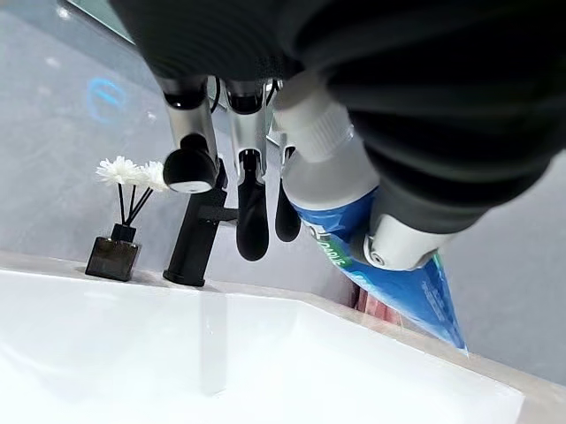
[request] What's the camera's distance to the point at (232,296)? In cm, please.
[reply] 41.1 cm
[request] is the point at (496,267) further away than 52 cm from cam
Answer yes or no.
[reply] yes
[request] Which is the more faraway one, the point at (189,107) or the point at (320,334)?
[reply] the point at (320,334)
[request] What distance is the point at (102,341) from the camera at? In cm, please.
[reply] 27.7 cm
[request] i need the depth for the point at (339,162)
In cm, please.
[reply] 9.0 cm
